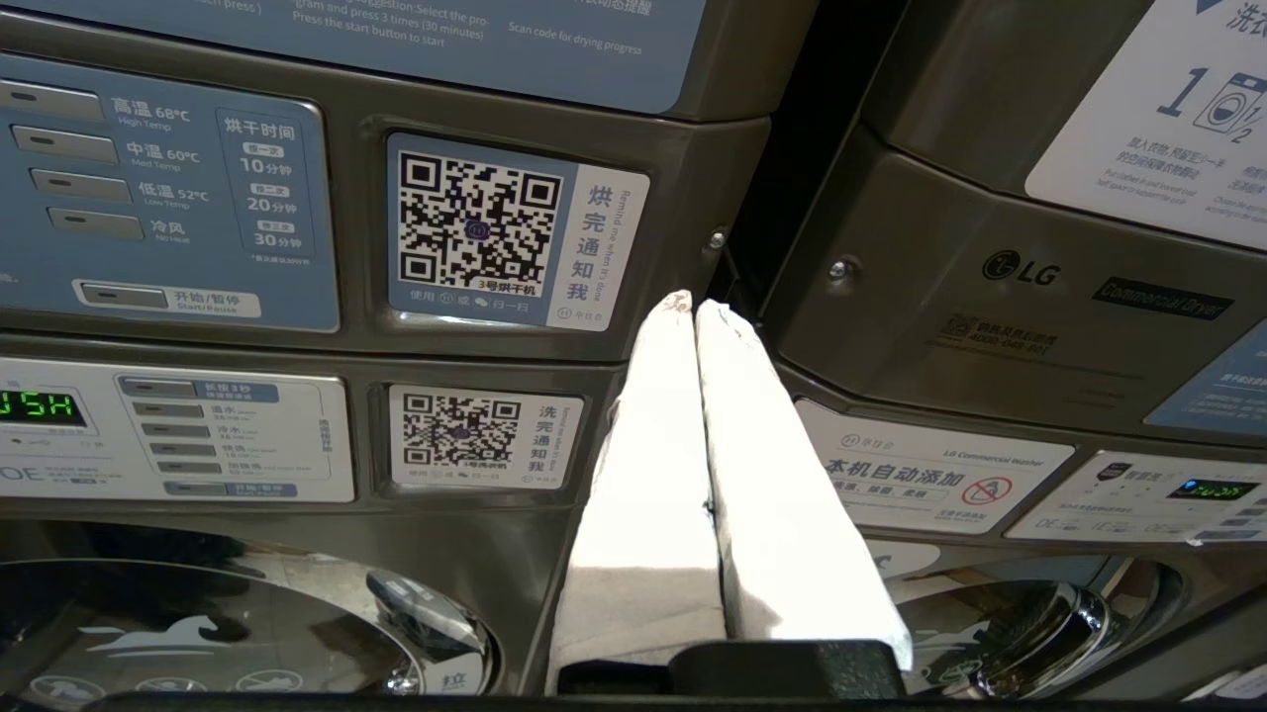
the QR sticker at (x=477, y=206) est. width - 6 centimetres.
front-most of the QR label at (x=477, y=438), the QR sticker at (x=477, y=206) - The QR sticker.
